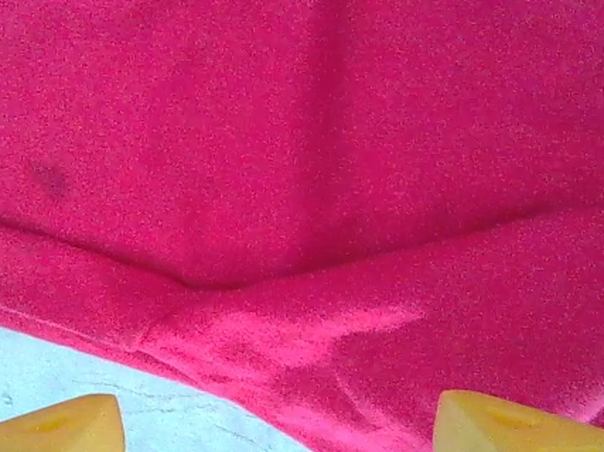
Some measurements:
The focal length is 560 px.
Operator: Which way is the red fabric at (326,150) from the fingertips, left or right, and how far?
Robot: Right: 1.5 cm.
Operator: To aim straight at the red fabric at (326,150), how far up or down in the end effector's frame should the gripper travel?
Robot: Up: 1.8 cm.
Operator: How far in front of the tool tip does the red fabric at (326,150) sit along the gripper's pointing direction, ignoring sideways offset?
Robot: 8.3 cm.
